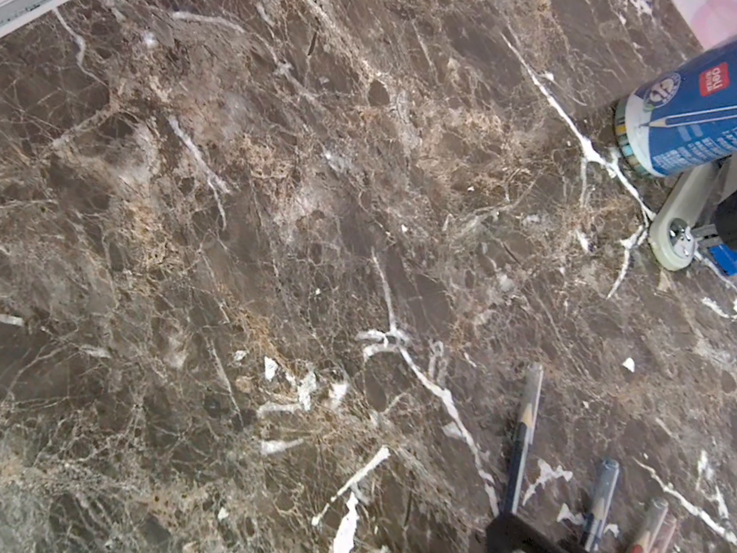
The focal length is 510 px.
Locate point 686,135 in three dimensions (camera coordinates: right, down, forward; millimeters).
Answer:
(203, -87, 413)

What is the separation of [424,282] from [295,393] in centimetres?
10.4

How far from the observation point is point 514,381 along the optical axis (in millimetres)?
338

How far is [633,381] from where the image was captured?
39.7 cm

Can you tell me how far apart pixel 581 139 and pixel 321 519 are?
31.8 cm

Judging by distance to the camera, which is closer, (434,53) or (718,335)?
(434,53)

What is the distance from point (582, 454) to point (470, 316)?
110 millimetres

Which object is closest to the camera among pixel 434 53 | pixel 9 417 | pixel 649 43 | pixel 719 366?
pixel 9 417

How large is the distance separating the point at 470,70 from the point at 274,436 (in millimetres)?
267

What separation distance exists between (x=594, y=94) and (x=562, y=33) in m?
0.05

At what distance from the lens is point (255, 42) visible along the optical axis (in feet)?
0.95

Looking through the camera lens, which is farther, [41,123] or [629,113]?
[629,113]

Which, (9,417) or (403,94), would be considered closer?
(9,417)

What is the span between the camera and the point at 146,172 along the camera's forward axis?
237mm

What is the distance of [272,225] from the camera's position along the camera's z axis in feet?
0.89

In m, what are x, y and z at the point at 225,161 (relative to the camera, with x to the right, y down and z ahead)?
(-0.076, -0.057, 0.263)

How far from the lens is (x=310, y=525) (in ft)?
0.81

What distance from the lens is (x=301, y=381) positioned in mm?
260

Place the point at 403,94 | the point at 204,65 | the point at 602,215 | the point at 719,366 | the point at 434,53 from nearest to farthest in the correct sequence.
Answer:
the point at 204,65 → the point at 403,94 → the point at 434,53 → the point at 602,215 → the point at 719,366

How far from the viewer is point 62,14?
0.756ft

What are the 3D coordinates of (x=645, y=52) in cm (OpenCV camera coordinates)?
(21.3, -16.9, 49.6)

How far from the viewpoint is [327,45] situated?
31.7 centimetres

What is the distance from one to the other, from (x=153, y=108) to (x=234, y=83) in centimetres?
5.0
